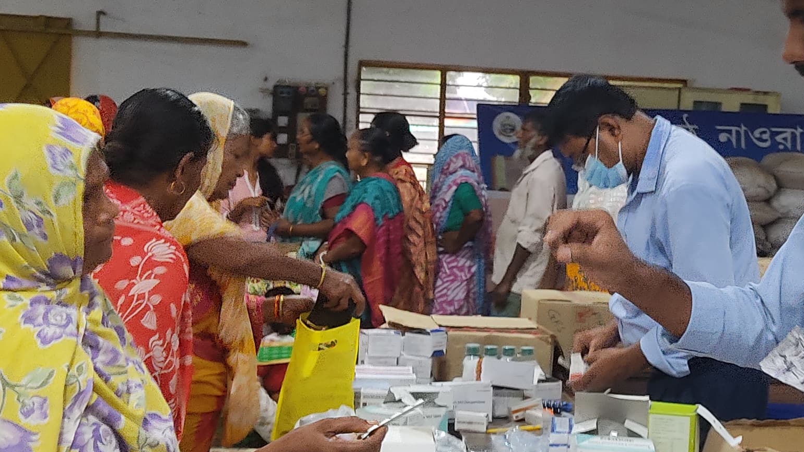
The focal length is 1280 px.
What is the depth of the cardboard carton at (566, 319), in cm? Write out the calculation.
Edge pixels: (519, 314), (612, 318)
Real span ≈ 32.0 cm
Span in the image = √((612 - 519)² + (318 - 314)²) = 93 px
Distance = focal length · real span / span in the image = 1280 · 32.0 / 93 = 440.4 cm
